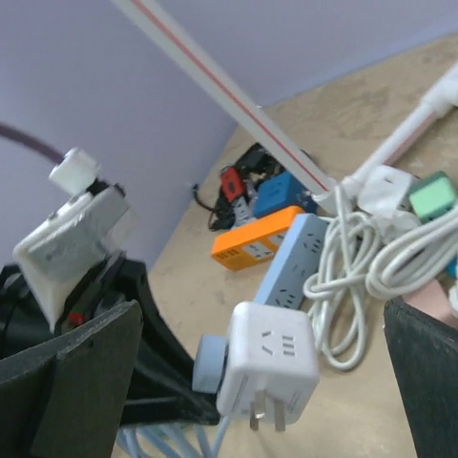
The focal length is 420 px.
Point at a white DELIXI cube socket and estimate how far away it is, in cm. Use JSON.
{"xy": [270, 382], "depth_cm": 25.2}
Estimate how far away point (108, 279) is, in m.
0.252
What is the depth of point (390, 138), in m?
0.482
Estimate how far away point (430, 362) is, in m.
0.104
